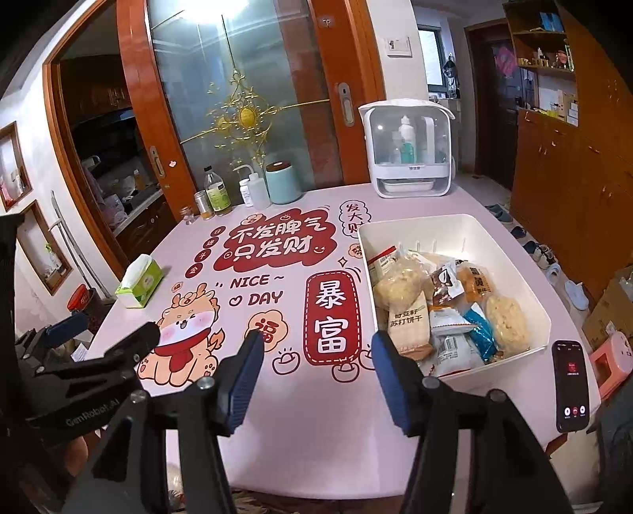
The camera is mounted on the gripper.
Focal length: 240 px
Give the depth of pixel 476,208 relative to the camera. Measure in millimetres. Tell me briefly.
The estimated depth of pixel 476,208 from the camera is 592 millimetres.
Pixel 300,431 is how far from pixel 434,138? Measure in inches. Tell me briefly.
The distance from pixel 434,138 to pixel 300,431 is 30 inches.
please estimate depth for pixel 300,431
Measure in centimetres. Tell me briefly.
Looking through the camera, pixel 300,431 is about 27 centimetres away.
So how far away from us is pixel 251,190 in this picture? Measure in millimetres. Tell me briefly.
Pixel 251,190 appears at a camera distance of 782 millimetres.
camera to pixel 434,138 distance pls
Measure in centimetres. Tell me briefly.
The distance from the camera to pixel 434,138 is 56 centimetres.
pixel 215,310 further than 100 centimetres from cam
No
